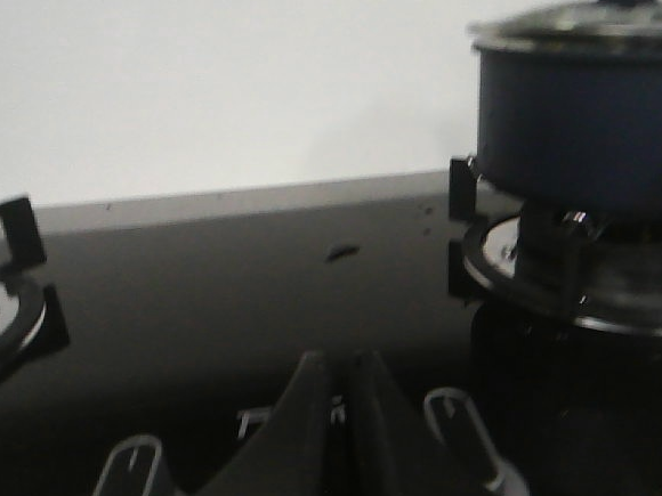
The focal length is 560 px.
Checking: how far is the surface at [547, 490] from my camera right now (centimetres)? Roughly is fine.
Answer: around 20 centimetres
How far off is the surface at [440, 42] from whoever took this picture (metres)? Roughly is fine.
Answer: around 0.54 metres
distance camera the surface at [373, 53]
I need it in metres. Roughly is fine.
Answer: around 0.54 metres
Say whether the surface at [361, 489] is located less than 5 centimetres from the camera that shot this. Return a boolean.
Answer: false
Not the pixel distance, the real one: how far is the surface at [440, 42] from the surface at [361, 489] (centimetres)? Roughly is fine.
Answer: around 52 centimetres
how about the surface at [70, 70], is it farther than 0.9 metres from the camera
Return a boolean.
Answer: false
